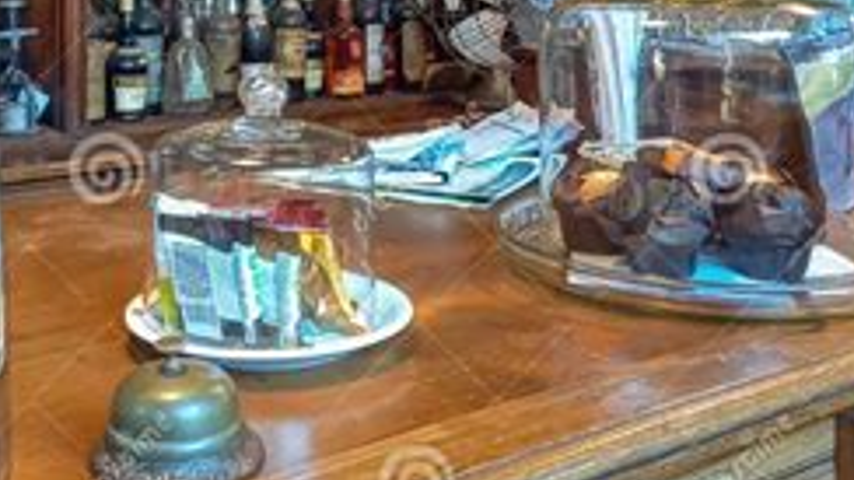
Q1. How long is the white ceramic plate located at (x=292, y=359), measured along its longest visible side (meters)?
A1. about 0.22 m

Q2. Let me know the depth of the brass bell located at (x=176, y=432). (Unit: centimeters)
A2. about 120 cm

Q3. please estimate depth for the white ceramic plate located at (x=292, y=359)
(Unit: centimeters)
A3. about 134 cm

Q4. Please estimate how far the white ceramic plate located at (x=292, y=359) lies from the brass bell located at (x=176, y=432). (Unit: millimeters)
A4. about 163 mm

